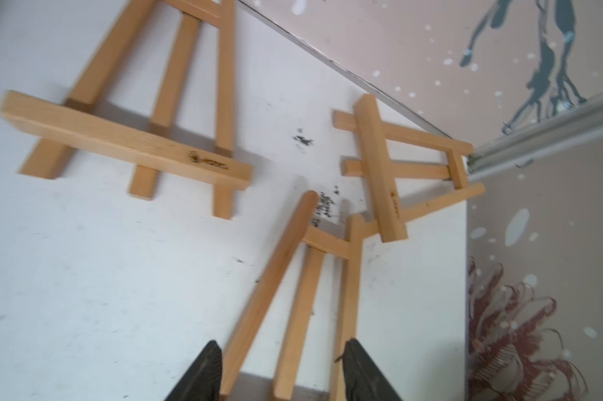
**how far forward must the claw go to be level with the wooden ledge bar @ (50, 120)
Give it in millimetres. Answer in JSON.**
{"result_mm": 132}

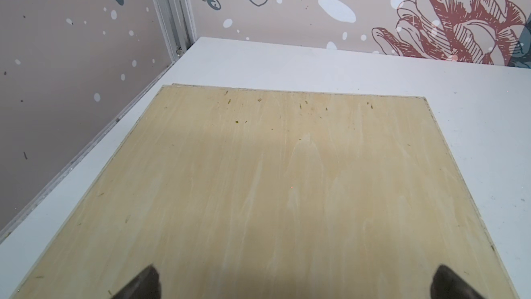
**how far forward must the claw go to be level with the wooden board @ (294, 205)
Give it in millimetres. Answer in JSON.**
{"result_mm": 97}

